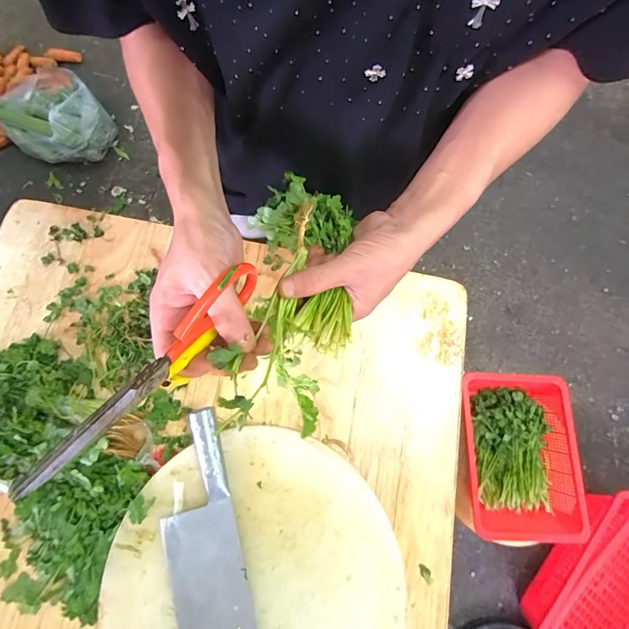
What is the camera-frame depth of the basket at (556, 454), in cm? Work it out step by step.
Edges: (522, 374), (522, 546)
Physical span parallel to the image plane ≈ 36.2 cm
Span in the image = 546 − 374 = 172 px
Focal length ≈ 370 px
Depth = focal length × physical span ÷ span in the image = 370 × 36.2 ÷ 172 = 77.9 cm
